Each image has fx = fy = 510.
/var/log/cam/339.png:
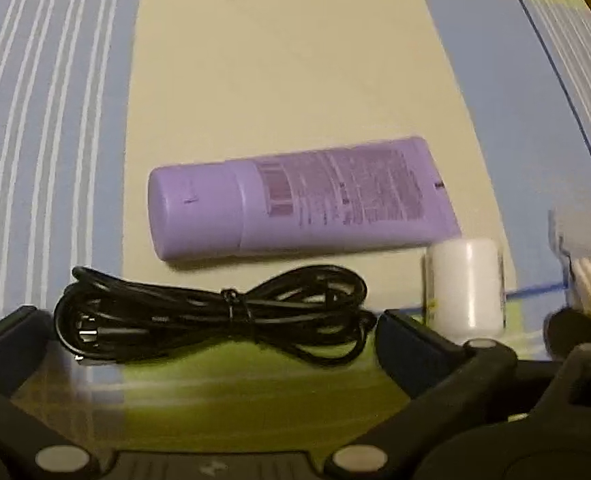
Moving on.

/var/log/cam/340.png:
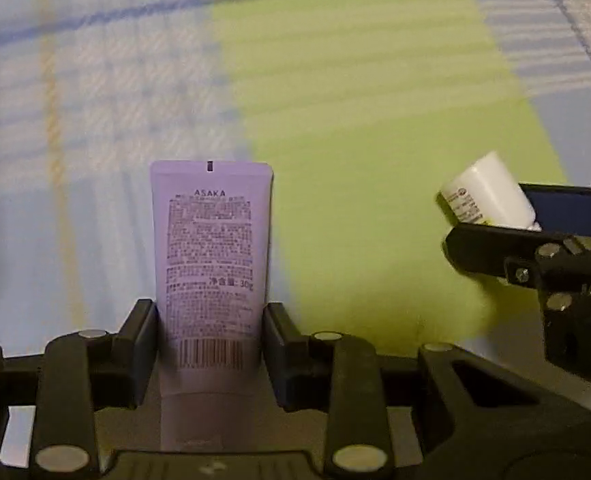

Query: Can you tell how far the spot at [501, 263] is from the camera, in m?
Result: 0.168
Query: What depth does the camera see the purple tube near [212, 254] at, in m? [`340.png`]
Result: 0.153
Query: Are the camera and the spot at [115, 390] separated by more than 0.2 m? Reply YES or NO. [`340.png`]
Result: NO
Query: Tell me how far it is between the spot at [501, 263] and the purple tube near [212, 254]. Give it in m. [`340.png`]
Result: 0.099
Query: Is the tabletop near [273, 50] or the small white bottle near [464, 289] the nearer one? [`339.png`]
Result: small white bottle
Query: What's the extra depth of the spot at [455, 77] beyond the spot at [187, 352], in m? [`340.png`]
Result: 0.082
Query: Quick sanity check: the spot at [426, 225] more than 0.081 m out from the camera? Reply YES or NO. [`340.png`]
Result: YES
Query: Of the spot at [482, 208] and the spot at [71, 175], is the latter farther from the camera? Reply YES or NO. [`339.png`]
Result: NO
